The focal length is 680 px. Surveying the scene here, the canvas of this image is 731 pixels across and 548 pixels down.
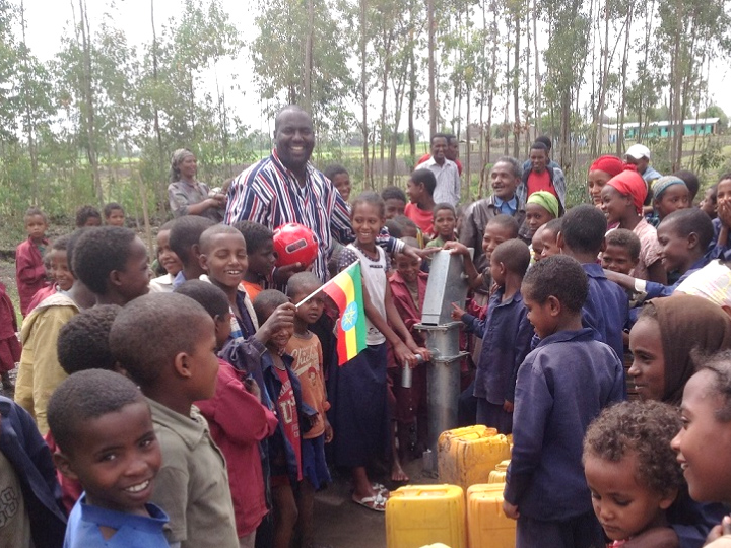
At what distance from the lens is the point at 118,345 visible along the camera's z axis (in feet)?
6.87

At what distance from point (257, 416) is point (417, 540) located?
1.14 m

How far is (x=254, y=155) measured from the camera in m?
17.0

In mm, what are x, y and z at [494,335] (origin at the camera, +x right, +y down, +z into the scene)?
(749, 355, 3932)

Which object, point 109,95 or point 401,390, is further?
point 109,95

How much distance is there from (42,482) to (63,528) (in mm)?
159

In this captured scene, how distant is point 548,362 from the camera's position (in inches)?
99.1

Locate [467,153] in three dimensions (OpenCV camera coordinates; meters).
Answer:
(2.34, -2.76, 15.59)

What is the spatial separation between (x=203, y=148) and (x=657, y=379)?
14748mm

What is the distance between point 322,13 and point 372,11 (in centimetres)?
122

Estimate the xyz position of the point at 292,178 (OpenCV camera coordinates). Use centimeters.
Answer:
(-45, -59, 423)

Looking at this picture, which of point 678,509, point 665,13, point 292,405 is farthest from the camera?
point 665,13

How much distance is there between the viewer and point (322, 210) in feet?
14.3

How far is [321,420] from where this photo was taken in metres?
3.70

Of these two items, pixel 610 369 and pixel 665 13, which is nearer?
pixel 610 369

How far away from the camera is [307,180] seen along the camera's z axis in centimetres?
432

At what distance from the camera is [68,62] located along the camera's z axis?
1508 centimetres

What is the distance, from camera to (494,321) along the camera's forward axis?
3936mm

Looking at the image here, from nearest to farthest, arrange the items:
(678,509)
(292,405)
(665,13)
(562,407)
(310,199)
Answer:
(678,509)
(562,407)
(292,405)
(310,199)
(665,13)

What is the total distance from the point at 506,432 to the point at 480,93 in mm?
13622

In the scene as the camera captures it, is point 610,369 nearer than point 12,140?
Yes

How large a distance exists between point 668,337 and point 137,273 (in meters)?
2.01

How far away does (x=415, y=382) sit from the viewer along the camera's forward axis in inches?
191
